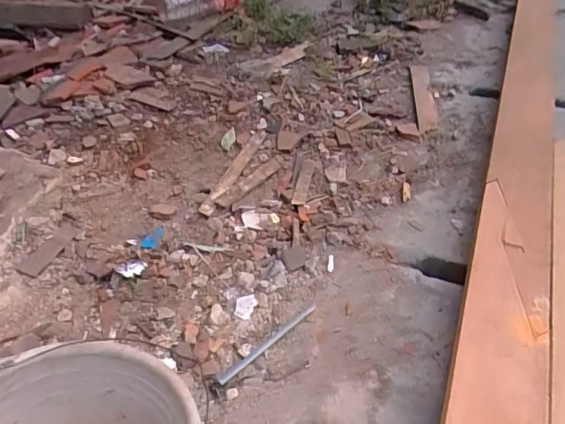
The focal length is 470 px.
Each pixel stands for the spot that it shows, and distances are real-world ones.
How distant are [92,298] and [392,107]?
0.818 meters

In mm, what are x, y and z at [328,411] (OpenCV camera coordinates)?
(60, 263, 625)

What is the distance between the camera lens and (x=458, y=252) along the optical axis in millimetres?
815

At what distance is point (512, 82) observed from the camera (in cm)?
108.7

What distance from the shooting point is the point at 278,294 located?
75.5 cm

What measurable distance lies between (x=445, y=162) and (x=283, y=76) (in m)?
0.503

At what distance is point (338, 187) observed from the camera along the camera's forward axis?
94.6cm

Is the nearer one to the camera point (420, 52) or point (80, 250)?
point (80, 250)

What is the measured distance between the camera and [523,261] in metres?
0.699

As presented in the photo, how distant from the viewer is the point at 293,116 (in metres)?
1.141

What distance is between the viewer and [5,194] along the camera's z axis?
0.817 meters

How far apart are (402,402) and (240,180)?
0.505m

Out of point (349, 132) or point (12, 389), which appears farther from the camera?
point (349, 132)

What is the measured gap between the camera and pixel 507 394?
1.799ft

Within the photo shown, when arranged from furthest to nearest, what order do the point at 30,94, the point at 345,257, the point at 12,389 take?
the point at 30,94 > the point at 345,257 > the point at 12,389

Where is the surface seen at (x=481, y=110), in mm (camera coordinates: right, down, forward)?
(487, -250, 1161)

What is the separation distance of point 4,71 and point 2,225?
26.81 inches

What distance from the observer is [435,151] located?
103.6 centimetres

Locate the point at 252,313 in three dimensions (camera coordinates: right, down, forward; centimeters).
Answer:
(-4.6, 15.6, 72.6)

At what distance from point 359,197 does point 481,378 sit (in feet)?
1.424

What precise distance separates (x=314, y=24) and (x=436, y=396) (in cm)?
123.6

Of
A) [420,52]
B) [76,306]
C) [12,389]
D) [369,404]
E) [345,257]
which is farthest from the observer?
[420,52]
